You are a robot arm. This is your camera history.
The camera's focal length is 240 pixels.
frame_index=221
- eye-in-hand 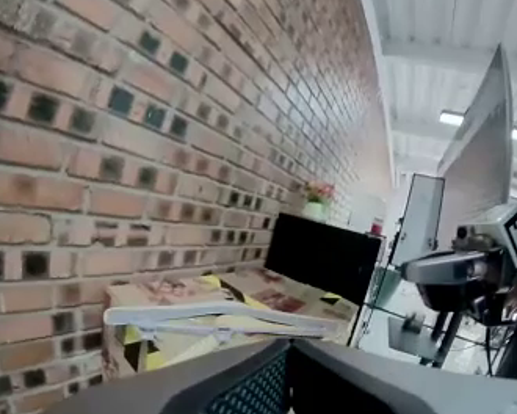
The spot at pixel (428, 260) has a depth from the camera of 0.23m.
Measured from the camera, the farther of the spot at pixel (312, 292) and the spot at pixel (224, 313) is the spot at pixel (312, 292).
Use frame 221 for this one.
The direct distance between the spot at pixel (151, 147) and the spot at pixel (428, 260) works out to 0.51m.
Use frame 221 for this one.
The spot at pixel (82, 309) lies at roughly 0.39m from the camera.
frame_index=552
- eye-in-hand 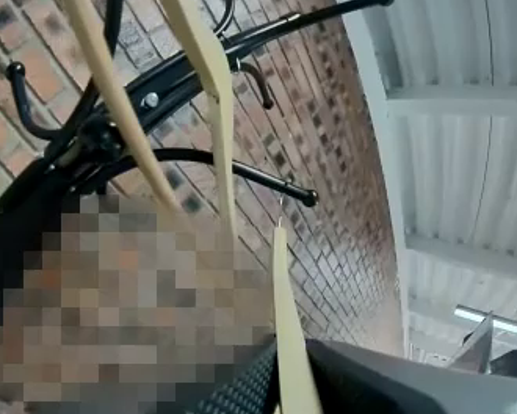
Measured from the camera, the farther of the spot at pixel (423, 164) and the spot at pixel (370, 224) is the spot at pixel (423, 164).
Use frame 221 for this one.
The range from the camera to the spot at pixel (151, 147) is 0.46m.
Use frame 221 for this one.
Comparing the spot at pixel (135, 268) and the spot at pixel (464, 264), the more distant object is the spot at pixel (135, 268).
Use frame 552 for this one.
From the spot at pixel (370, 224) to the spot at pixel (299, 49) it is 1.02m.
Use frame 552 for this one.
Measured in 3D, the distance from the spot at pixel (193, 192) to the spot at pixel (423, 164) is 1.75m.
